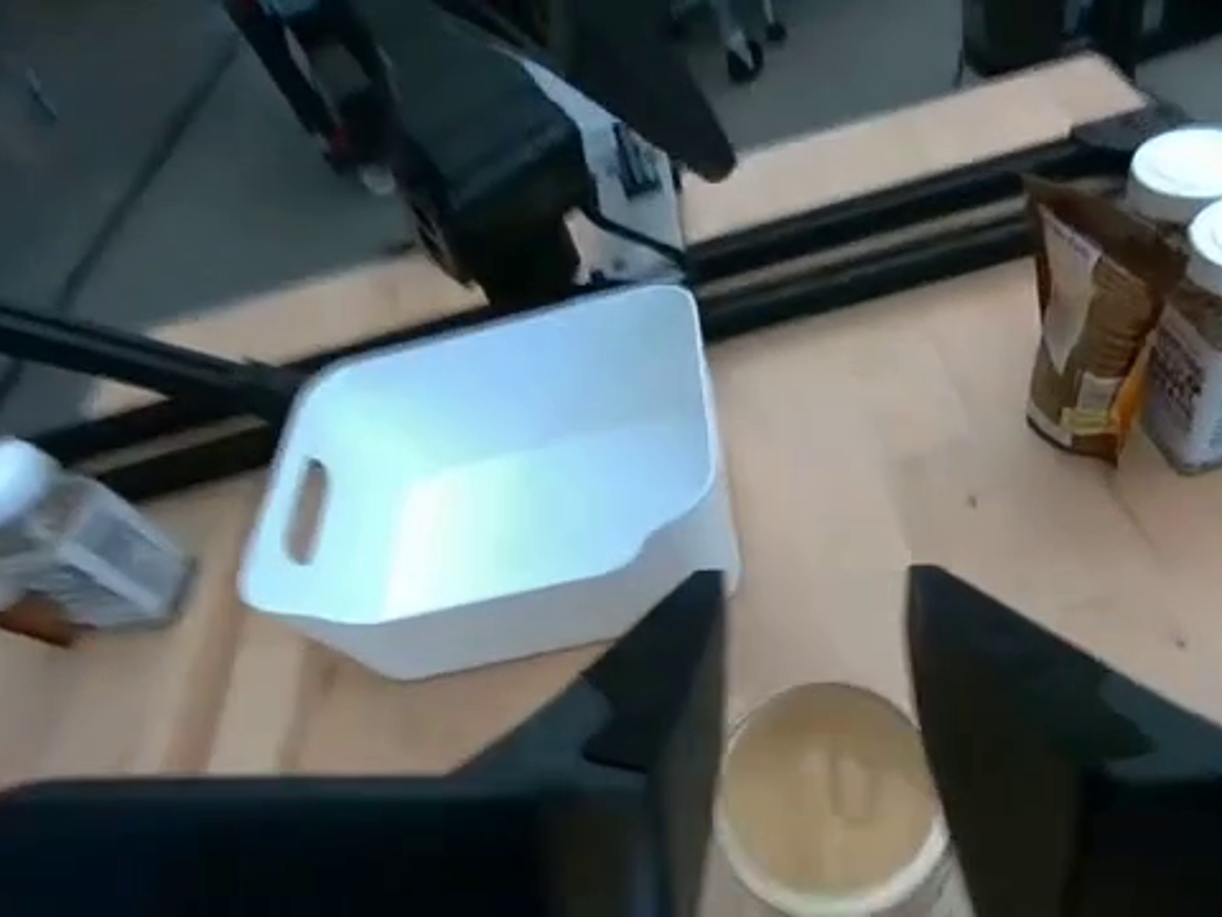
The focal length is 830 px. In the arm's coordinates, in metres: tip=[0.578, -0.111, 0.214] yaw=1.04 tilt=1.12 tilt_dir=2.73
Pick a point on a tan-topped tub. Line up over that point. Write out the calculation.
Tan-topped tub: at (831, 796)
Spot straight below the gripper: (893, 852)
Offset right in the picture ≈ -0.013 m
Offset up in the picture ≈ 0.014 m
Picture right, in the arm's axes = (cos(yaw), sin(yaw)) = (cos(1.04), sin(1.04)) = (0.506, 0.862)
Picture up, in the arm's axes = (-sin(yaw), cos(yaw)) = (-0.862, 0.506)
Move = offset right × picture right + offset up × picture up = -0.013 × (0.506, 0.862) + 0.014 × (-0.862, 0.506) = (-0.019, -0.004) m
Goal = tip + move = (0.578, -0.111) + (-0.019, -0.004) = (0.559, -0.115) m
Distance to move = √((-0.019)² + (-0.004)²) = 0.019 m
Lined up already (within 0.02 m)? 0.019 < 0.02, so yes
